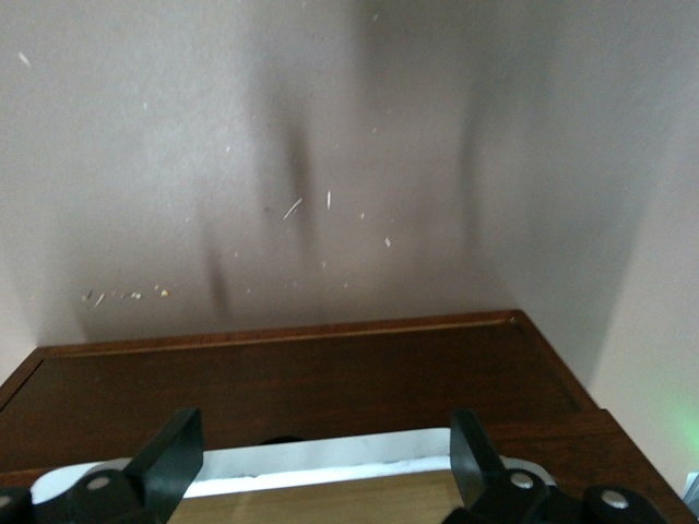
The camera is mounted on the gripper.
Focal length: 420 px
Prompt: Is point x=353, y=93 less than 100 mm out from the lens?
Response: no

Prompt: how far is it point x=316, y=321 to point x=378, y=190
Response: 104 mm

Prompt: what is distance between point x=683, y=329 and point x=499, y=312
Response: 162 mm

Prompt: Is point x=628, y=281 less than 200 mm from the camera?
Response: no

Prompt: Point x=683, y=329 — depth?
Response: 339 mm

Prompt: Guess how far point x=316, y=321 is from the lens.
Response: 301 mm

